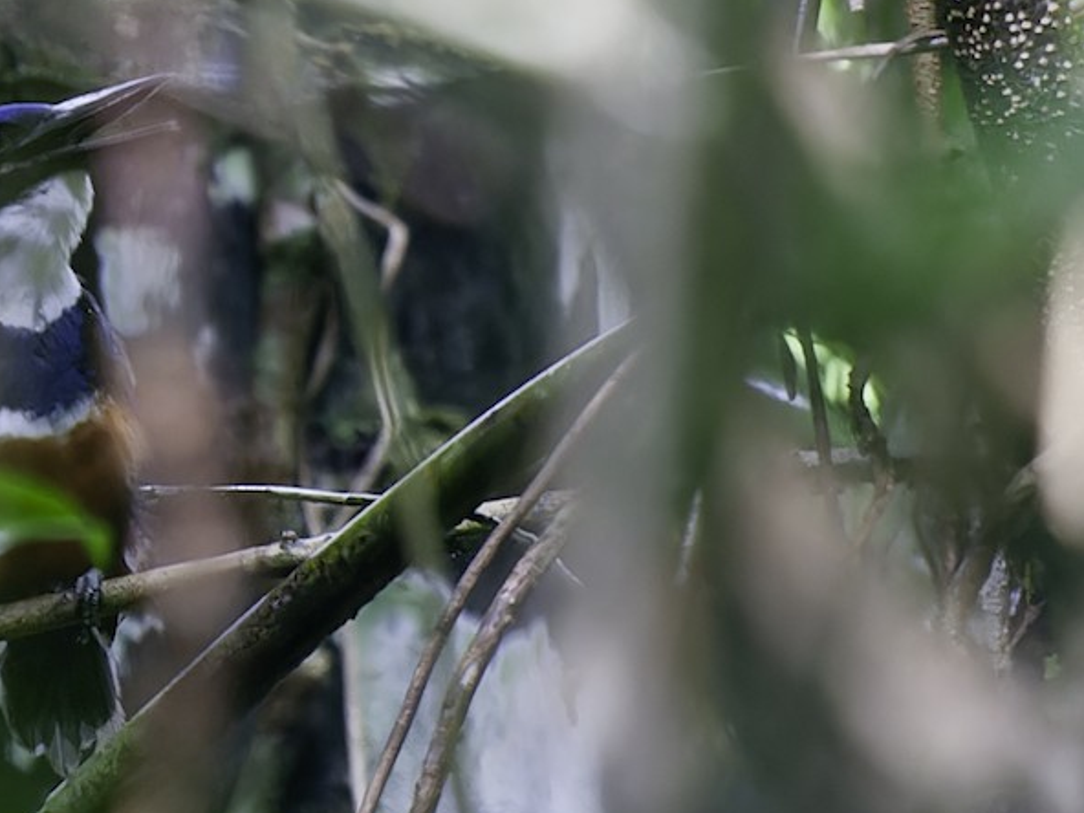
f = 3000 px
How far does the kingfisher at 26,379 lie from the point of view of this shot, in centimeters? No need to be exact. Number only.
86
